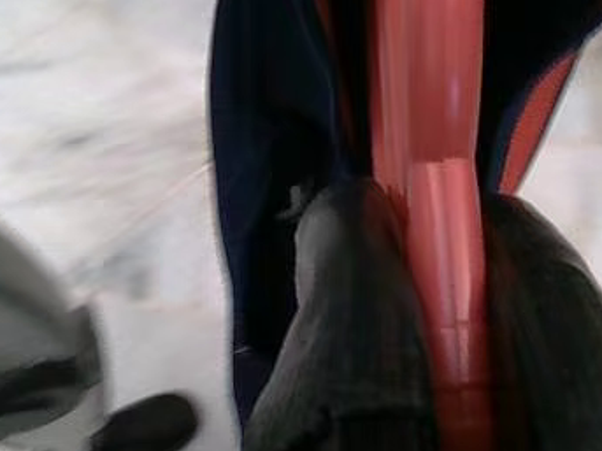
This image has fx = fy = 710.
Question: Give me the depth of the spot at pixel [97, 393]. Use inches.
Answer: 18 inches

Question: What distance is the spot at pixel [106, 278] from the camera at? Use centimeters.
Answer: 84 centimeters

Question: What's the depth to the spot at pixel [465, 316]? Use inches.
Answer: 3 inches

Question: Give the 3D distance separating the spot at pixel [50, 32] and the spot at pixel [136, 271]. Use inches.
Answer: 15 inches

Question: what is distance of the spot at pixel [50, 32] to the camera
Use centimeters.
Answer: 99 centimeters

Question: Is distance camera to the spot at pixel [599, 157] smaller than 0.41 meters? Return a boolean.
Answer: False

